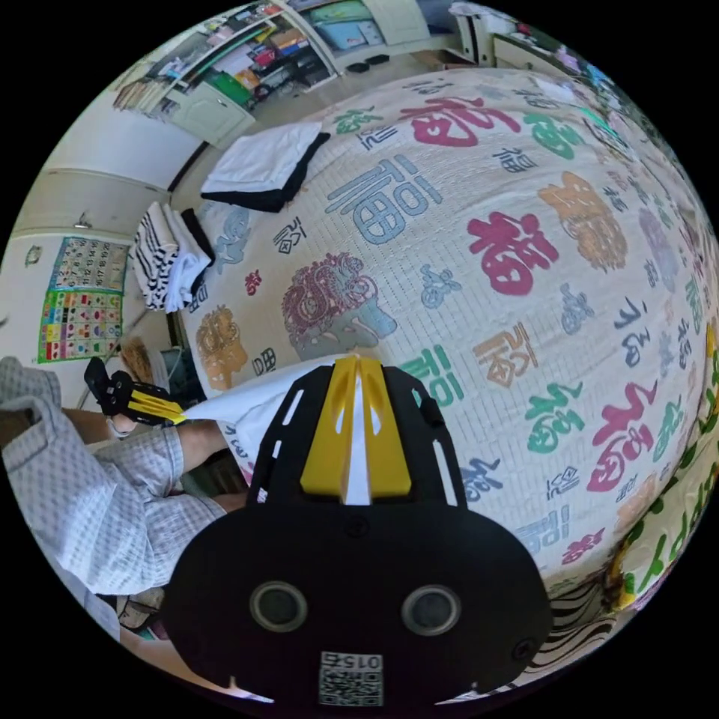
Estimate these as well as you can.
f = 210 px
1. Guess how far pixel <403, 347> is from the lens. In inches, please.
11.8 in
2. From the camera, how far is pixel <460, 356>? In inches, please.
10.9 in
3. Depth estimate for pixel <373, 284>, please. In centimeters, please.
30.3 cm
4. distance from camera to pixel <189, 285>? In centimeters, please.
40.5 cm
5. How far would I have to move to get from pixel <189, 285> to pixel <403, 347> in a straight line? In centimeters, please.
53.9 cm
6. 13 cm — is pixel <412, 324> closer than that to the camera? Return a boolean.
False
